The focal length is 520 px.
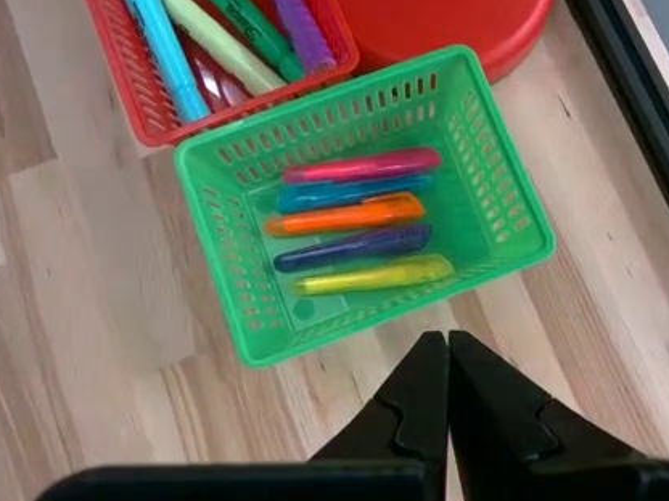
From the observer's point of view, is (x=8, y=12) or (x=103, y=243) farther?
(x=8, y=12)

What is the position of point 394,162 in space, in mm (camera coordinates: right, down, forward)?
(34, -49, 289)

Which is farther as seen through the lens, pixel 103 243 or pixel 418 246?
pixel 103 243

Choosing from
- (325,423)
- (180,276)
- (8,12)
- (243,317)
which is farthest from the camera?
(8,12)

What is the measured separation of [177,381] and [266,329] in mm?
69

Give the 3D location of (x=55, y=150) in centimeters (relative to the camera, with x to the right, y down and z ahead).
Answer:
(-16.1, -5.8, 32.6)

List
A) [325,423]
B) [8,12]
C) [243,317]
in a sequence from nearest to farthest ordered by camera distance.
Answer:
1. [243,317]
2. [325,423]
3. [8,12]

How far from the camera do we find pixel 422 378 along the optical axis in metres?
0.080

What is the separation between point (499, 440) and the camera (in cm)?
6.4

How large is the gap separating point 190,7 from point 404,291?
0.203 m

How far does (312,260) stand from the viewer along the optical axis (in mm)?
289

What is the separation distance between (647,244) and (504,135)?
0.388ft

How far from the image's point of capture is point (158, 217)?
31.2cm

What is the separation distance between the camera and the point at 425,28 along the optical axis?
0.939 ft

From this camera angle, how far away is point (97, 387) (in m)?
0.300

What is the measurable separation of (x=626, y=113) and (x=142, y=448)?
1.097ft

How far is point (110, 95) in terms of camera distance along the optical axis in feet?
1.077

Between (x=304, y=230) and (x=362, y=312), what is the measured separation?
5.9cm

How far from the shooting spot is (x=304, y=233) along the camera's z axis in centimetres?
29.4

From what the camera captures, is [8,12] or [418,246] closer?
[418,246]

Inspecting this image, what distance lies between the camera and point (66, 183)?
12.66 inches

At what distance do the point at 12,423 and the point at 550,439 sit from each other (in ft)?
1.055

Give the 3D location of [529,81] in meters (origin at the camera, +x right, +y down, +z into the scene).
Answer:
(0.118, -0.102, 0.302)
